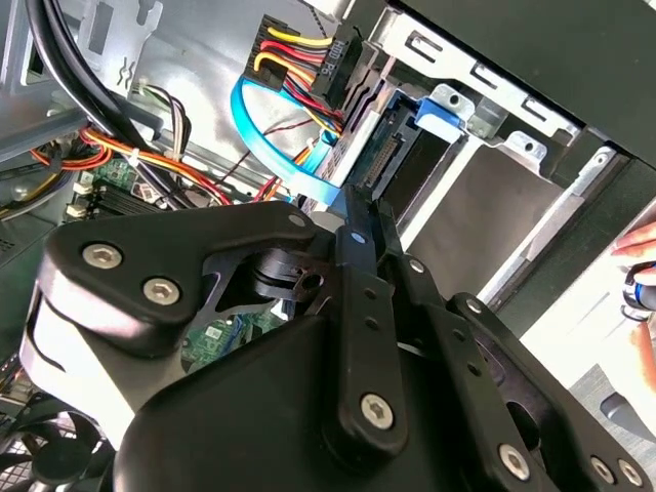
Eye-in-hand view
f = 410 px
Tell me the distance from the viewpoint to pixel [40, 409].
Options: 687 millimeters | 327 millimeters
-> 327 millimeters
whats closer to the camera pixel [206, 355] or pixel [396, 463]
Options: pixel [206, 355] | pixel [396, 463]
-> pixel [396, 463]
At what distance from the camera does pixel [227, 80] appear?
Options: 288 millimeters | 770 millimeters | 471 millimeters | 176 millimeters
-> 288 millimeters
